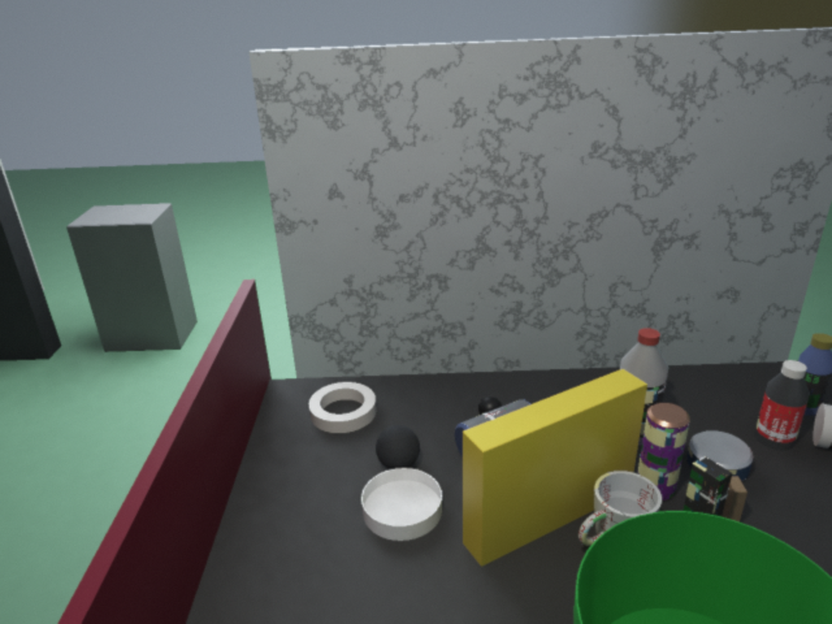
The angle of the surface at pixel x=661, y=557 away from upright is 7 deg.
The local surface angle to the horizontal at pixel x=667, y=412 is 0 deg.
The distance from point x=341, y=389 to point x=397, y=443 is 22.6cm.
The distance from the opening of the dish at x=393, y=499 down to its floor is 2.2cm.
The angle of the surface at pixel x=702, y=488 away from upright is 0 deg.
